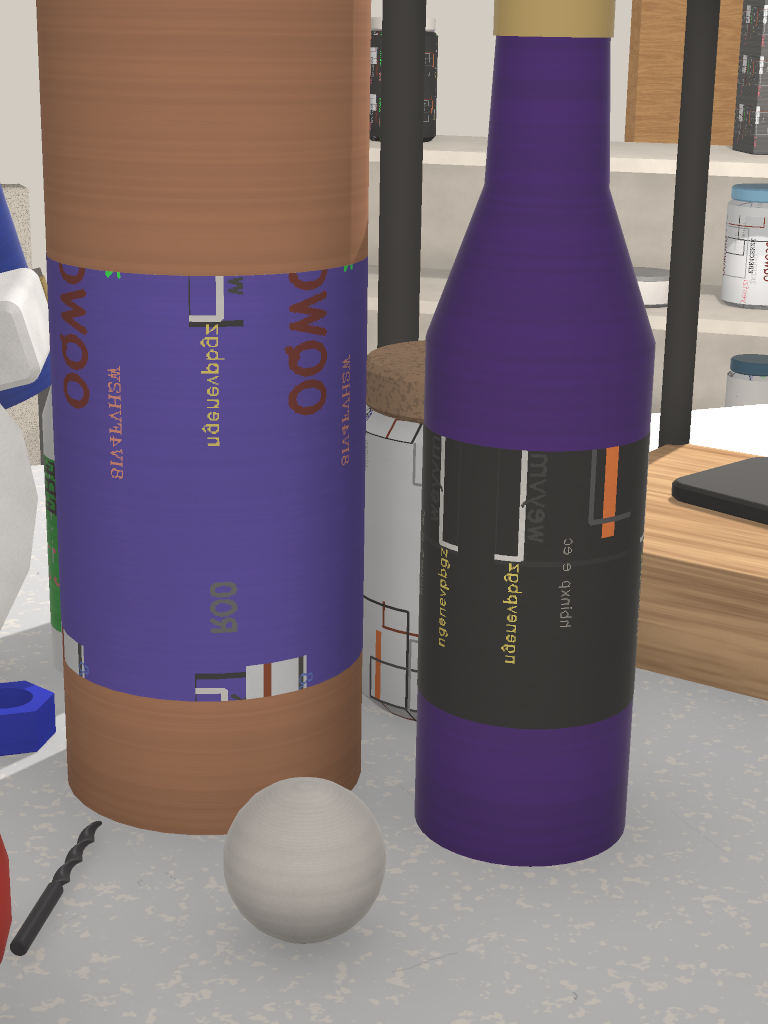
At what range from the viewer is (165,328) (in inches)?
16.58

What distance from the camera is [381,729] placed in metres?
0.531

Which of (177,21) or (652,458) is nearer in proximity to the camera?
(177,21)

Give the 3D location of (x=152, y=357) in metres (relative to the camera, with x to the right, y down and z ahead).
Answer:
(-0.059, -0.039, 0.424)

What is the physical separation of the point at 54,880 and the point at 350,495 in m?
0.129

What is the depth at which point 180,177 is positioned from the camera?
0.410 metres

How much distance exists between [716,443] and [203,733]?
515mm

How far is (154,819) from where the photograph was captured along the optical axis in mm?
461

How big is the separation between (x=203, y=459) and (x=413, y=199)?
19.8 centimetres

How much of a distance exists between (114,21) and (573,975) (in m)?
0.254

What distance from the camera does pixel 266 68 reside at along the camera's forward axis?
0.407 meters

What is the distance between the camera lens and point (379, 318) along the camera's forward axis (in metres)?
0.608

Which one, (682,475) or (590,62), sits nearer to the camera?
(590,62)

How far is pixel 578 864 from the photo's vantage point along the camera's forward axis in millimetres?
448

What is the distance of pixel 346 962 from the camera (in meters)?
0.400

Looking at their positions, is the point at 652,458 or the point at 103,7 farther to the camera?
the point at 652,458

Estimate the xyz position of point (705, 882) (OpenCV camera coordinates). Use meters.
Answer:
(0.085, 0.098, 0.440)
